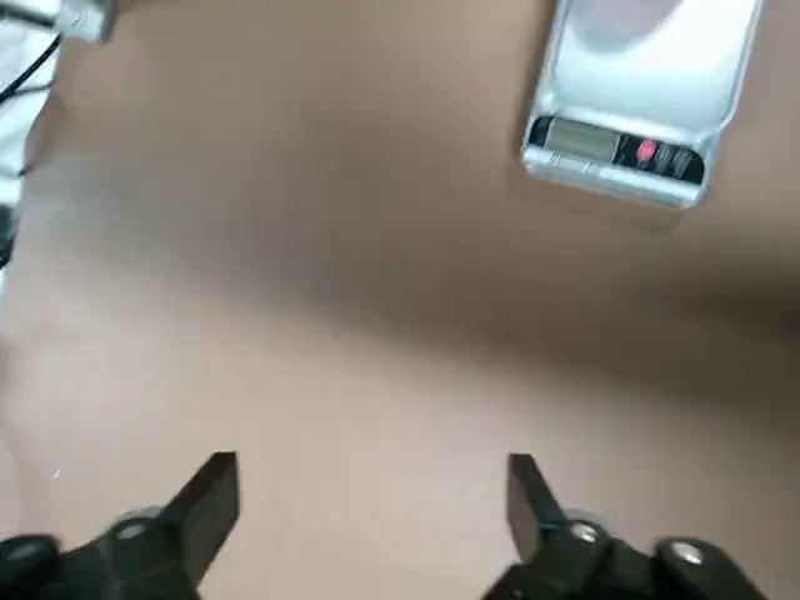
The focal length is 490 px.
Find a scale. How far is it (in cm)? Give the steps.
Position in the image: (643, 78)
Edges: (545, 63), (736, 110)
Apparent size = √((736 − 545)² + (110 − 63)²) = 197 px
True size ≈ 14.8 cm
Distance from the camera = focal length × true size ÷ apparent size = 490 × 14.8 ÷ 197 = 36.8 cm
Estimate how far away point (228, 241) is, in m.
0.417
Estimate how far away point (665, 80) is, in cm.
36.6
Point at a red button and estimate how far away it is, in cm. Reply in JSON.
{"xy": [648, 146], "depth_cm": 38.2}
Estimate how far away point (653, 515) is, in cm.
41.0
